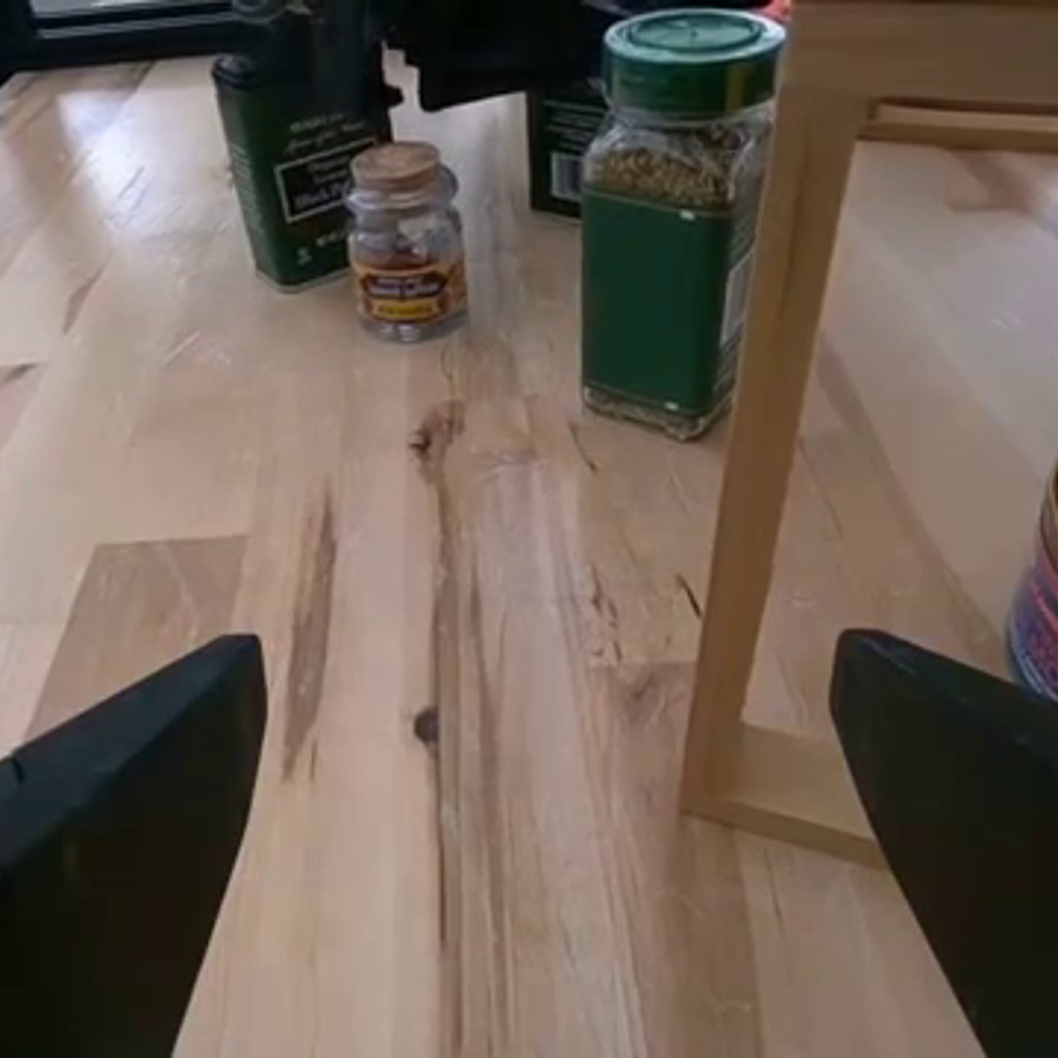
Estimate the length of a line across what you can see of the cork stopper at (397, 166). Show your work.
Actual span ≈ 3.0 cm
Edges: (351, 166), (439, 166)
Apparent span = 439 - 351 = 88 px
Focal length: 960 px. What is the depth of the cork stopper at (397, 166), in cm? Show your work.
Distance from the camera = focal length × actual span / apparent span = 960 × 3.0 / 88 = 32.7 cm
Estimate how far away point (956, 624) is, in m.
0.225
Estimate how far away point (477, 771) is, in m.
0.205
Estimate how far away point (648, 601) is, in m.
0.238
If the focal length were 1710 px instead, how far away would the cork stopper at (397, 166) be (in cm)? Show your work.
Distance from the camera = focal length × actual span / apparent span = 1710 × 3.0 / 88 = 58.3 cm
